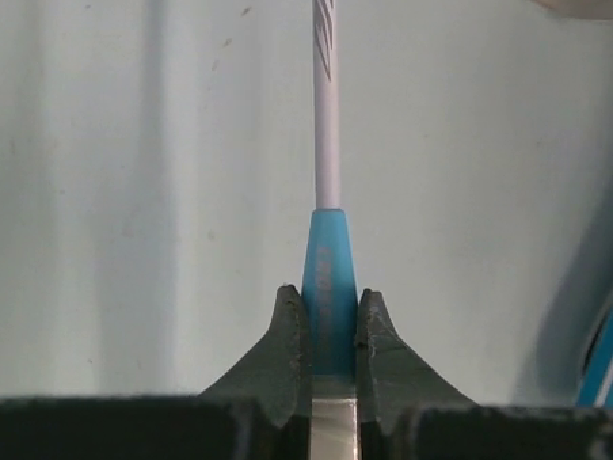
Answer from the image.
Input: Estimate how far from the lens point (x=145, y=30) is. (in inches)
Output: 8.4 in.
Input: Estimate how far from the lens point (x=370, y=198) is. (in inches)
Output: 9.9 in.
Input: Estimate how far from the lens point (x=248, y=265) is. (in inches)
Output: 9.4 in.
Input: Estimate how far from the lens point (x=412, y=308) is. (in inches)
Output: 10.5 in.
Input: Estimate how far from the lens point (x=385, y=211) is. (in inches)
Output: 10.0 in.
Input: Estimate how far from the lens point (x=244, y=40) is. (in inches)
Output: 8.8 in.
